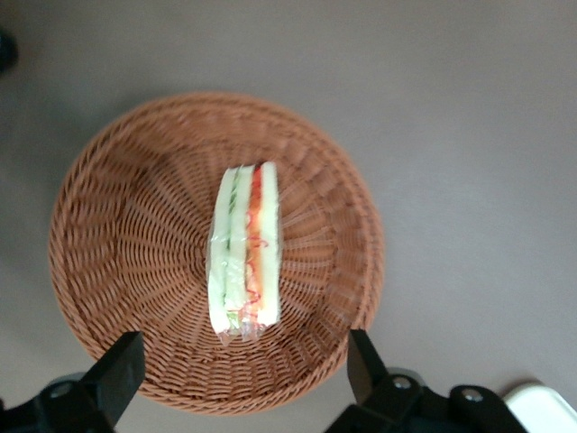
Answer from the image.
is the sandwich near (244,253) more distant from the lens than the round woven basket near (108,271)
No

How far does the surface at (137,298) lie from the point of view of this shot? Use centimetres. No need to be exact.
~36 cm

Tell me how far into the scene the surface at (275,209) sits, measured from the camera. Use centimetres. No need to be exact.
~29 cm

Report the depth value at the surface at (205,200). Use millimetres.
~340 mm

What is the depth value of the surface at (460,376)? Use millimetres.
~389 mm

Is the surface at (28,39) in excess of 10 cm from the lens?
Yes

